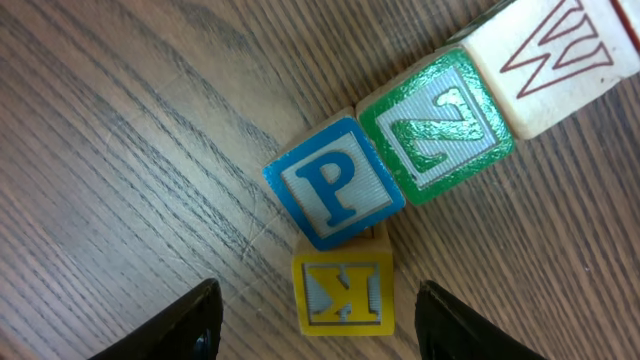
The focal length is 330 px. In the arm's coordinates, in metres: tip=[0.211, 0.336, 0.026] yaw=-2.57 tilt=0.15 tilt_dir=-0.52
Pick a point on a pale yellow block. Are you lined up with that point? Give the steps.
Pale yellow block: pixel (343, 276)
Where the gripper would land: (317, 291)
Offset right in the picture ≈ 0.007 m
Offset up in the picture ≈ 0.006 m
Picture right, in the arm's axes = (cos(yaw), sin(yaw)) = (cos(-2.57), sin(-2.57)) = (-0.841, -0.541)
Picture up, in the arm's axes = (-sin(yaw), cos(yaw)) = (0.541, -0.841)
Move = offset right × picture right + offset up × picture up = 0.007 × (-0.841, -0.541) + 0.006 × (0.541, -0.841) = (-0.003, -0.009) m
New position = tip + move = (0.211, 0.336) + (-0.003, -0.009) = (0.208, 0.327) m
Length of the move = √((-0.003)² + (-0.009)²) = 0.009 m
Lined up (within 0.02 m)? 0.009 < 0.02, so yes
